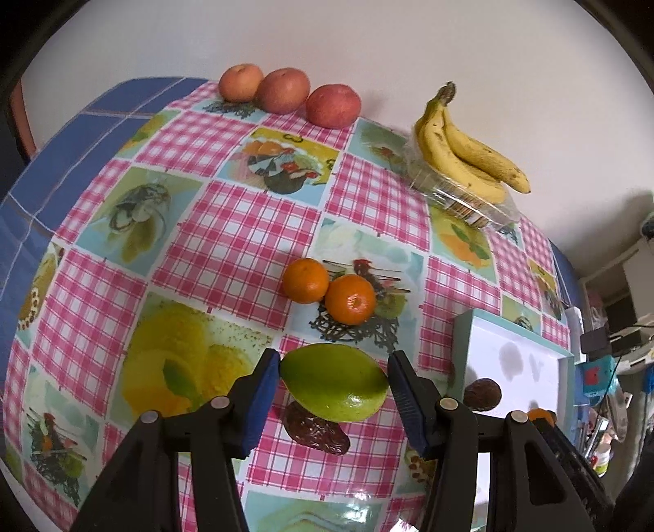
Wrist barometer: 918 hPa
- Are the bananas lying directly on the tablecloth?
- No, they're in a clear container.
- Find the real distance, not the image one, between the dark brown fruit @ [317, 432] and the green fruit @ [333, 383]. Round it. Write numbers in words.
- eight centimetres
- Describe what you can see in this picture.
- A black gripper is positioned around a green fruit on a table with a checked, fruit-printed cloth, with bananas in a clear container, small orange fruits, reddish round fruits and brown wrinkled fruits also on the table.
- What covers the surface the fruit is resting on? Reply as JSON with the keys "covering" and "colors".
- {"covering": "checked tablecloth with printed fruit pictures", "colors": ["pink", "white", "blue"]}
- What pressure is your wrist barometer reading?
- 918 hPa
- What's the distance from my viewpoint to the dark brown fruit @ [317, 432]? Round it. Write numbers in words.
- fourteen centimetres
